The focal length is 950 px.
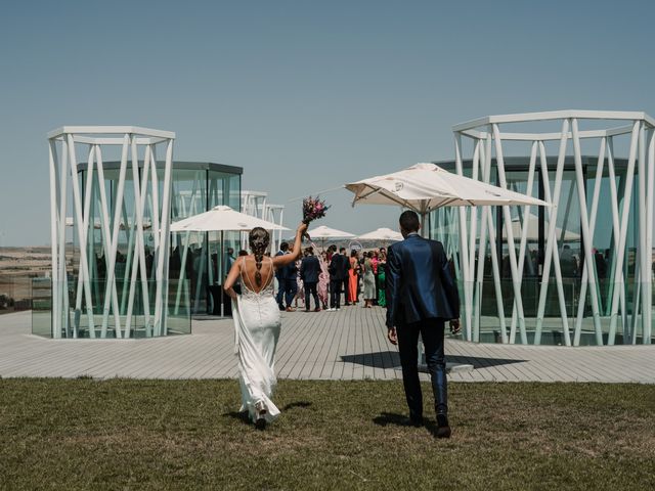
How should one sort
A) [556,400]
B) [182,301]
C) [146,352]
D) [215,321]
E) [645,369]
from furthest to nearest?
[215,321] → [182,301] → [146,352] → [645,369] → [556,400]

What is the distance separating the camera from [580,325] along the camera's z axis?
15570 mm

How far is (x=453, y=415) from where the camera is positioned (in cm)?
877

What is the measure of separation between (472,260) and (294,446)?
968 centimetres

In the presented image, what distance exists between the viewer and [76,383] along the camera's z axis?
433 inches

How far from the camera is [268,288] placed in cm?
873

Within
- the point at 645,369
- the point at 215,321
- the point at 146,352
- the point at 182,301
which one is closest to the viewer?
the point at 645,369

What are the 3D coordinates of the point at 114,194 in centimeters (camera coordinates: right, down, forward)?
(-486, -115, 2162)

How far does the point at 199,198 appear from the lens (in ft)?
79.0

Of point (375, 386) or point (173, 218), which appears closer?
point (375, 386)

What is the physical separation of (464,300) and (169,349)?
501cm

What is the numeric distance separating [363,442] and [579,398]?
314 centimetres

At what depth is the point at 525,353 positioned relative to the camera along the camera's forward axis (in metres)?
14.5

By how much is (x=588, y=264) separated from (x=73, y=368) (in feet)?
27.3

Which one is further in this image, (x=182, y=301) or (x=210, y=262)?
(x=210, y=262)

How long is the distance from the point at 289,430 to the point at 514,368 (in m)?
5.18

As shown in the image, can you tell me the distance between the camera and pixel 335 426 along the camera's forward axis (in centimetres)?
827

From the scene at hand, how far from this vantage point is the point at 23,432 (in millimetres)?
8125

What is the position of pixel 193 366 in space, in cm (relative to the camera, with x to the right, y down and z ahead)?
(-180, 164, 1282)

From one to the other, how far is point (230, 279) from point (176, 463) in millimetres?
2081

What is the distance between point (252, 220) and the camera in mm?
21328

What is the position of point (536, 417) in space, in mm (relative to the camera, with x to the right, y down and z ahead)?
(1905, 1569, 8648)

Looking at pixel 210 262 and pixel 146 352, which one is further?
pixel 210 262
